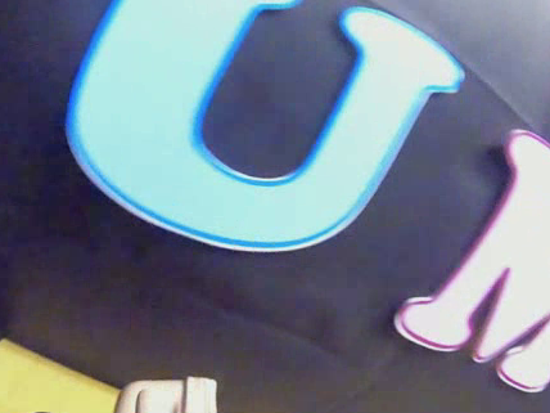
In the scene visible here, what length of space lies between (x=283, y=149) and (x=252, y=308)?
20.6 cm

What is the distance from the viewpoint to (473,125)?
38.4 cm

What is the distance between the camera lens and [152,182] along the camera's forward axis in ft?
1.275

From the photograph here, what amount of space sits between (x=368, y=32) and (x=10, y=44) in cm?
33.9

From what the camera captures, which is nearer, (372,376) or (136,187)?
(136,187)

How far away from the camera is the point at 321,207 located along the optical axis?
41.0 cm

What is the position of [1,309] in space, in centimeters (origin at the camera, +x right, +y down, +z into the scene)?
(-36.8, 14.5, 45.1)

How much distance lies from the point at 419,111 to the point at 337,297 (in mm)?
247

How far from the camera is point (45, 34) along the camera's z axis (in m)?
0.330

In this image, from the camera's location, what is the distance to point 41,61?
0.339 meters

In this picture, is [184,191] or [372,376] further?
[372,376]

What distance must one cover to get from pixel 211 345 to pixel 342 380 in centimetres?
18.8

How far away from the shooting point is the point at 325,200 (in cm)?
40.7

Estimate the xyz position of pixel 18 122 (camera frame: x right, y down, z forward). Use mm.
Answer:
(-248, -113, 357)

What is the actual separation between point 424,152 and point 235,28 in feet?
0.711

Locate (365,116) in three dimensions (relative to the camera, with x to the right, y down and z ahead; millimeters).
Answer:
(88, -99, 379)

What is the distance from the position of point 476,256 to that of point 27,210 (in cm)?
50.8

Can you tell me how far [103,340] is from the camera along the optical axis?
474mm

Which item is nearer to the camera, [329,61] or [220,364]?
[329,61]

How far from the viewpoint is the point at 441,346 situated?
48.1 centimetres

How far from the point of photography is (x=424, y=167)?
15.79 inches
